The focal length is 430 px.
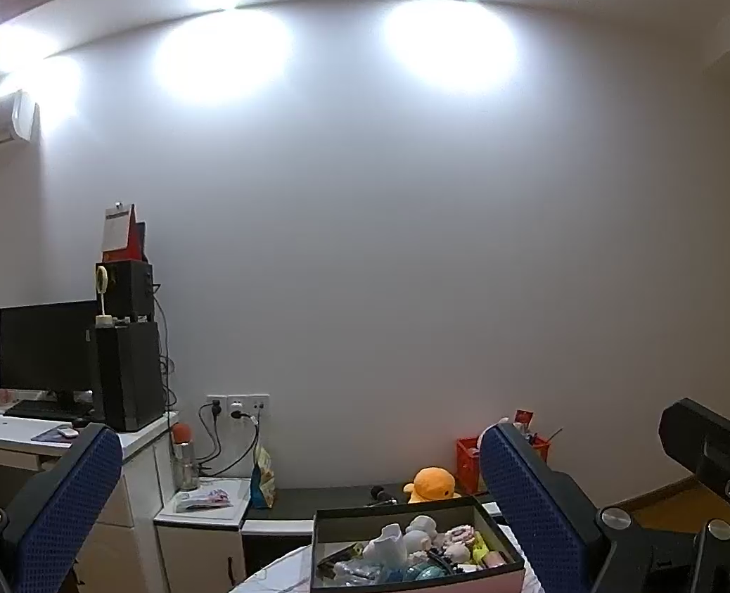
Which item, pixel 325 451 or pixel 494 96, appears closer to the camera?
pixel 325 451

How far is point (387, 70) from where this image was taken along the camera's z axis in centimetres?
171.7

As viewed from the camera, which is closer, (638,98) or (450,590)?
(450,590)

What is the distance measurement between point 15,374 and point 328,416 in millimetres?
1335

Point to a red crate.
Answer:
(469, 463)

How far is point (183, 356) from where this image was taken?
1.581m

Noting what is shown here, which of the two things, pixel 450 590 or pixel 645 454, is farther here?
pixel 645 454

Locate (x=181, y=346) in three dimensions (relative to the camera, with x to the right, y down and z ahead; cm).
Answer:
(-71.6, 19.7, 158.2)

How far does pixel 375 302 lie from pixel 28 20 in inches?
83.40

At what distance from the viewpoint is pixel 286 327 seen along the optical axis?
1622 millimetres

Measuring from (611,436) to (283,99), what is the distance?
6.904 feet

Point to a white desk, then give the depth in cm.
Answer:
[25, 436], 105.1 cm

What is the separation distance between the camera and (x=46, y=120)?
62.38 inches

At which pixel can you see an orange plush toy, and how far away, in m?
(432, 484), 1.346 m

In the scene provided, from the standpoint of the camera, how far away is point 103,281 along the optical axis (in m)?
1.269

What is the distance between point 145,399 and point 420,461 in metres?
1.076

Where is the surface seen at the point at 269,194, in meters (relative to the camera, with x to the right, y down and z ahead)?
(-0.368, -0.403, 1.644)

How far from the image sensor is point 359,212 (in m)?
1.670

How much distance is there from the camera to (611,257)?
1.766 meters

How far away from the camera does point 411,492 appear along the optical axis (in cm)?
143.1
